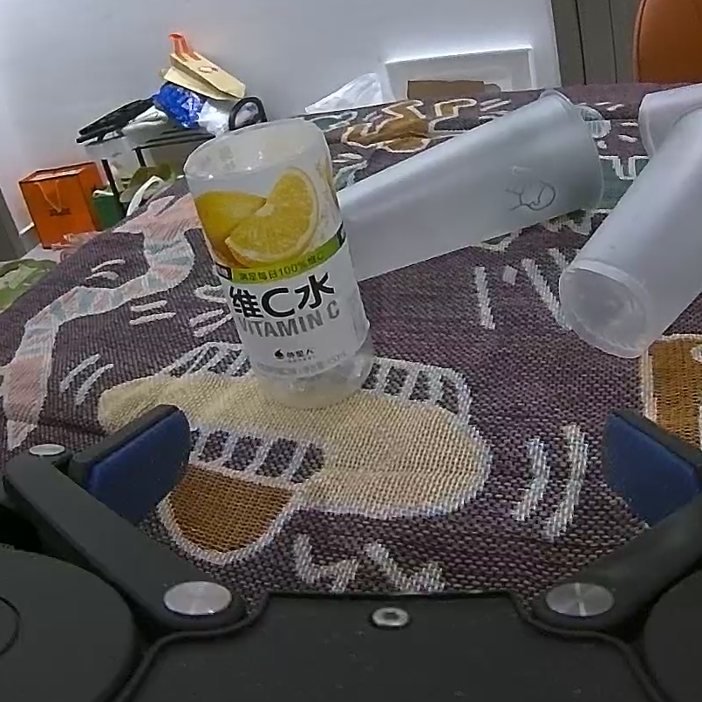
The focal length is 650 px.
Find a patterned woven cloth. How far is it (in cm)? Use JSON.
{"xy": [460, 473], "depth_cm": 25.9}
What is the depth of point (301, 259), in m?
0.271
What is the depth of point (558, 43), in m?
1.798
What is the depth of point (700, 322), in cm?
30.5
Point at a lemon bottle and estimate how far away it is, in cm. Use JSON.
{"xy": [262, 181], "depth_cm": 25.2}
